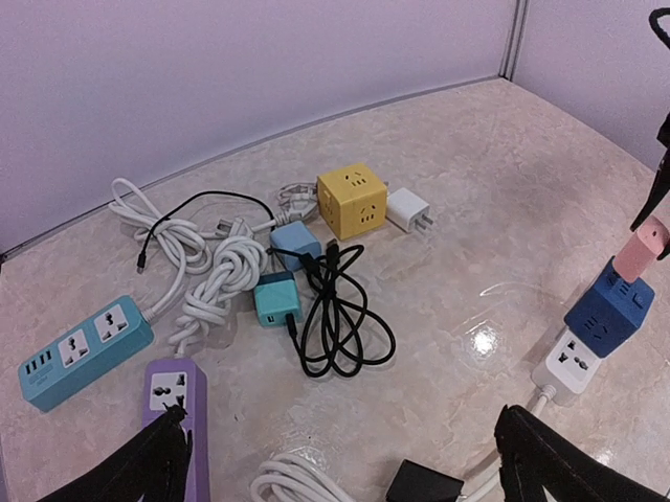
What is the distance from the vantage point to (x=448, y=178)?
1.647 feet

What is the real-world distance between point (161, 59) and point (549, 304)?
0.57 meters

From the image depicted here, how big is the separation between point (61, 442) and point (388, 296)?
1.208 feet

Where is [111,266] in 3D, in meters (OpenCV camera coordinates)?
(-0.279, 0.018, 0.402)

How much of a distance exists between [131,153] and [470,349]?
522 mm

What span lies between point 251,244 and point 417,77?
0.56 meters

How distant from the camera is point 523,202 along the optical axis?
47.0cm

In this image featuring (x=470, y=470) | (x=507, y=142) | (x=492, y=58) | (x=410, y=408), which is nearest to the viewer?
(x=470, y=470)

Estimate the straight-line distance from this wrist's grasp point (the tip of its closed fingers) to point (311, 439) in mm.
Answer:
211

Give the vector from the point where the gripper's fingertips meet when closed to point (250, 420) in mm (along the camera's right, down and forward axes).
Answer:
(-74, 93, 193)

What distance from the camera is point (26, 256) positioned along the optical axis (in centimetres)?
41.4

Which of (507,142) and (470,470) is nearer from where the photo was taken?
(470,470)

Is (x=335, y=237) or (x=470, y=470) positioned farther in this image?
(x=335, y=237)

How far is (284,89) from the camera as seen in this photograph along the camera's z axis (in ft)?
1.86

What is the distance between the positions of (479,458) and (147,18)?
611mm

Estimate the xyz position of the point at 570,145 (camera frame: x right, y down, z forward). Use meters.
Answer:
(0.441, -0.200, 0.583)

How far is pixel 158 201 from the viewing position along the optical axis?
1.569ft

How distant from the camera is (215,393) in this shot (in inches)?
11.93

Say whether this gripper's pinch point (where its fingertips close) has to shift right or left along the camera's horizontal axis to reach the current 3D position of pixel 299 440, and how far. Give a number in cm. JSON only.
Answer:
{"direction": "left", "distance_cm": 3.1}

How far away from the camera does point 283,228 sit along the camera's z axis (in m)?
0.40

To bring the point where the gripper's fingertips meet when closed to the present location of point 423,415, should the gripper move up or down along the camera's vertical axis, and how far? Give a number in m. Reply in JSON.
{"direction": "down", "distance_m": 0.089}

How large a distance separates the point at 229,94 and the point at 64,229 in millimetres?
327

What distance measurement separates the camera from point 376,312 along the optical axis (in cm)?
36.0

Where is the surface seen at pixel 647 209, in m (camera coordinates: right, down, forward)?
(0.242, -0.033, 0.215)

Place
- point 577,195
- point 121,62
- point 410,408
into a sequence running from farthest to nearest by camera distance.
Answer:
point 577,195 > point 121,62 > point 410,408

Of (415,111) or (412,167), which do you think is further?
(415,111)

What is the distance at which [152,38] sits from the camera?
1.291 ft
